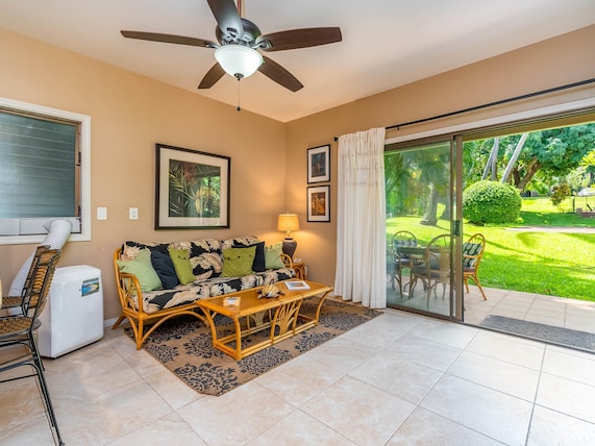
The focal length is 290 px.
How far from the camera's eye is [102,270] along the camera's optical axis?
314 cm

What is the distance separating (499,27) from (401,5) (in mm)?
957

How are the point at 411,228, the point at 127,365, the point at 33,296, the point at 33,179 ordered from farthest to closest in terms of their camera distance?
1. the point at 411,228
2. the point at 33,179
3. the point at 127,365
4. the point at 33,296

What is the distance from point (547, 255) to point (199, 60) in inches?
261

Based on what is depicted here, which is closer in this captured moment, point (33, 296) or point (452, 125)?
point (33, 296)

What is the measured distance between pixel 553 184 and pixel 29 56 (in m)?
8.59

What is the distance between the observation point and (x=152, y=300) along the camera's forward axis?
2701mm

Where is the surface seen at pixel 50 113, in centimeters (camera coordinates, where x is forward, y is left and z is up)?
(282, 234, 104)

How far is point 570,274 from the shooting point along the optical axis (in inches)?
195

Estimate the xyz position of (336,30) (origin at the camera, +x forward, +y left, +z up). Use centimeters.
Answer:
(185, -24, 121)

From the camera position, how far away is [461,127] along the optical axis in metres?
3.13

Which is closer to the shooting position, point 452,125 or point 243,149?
point 452,125

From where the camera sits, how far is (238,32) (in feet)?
5.87

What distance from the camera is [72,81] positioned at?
2.94m

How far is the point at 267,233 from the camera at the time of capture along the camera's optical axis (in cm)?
478

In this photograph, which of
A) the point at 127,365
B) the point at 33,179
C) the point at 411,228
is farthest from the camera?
the point at 411,228

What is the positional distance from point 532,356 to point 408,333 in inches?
38.9

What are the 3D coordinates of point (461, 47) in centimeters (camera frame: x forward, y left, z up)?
(279, -156, 168)

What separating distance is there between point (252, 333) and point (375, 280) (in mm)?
1673

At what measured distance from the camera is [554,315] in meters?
3.53

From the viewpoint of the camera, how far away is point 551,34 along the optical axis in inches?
102

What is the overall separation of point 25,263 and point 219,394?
6.88 ft

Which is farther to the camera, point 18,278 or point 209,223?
point 209,223
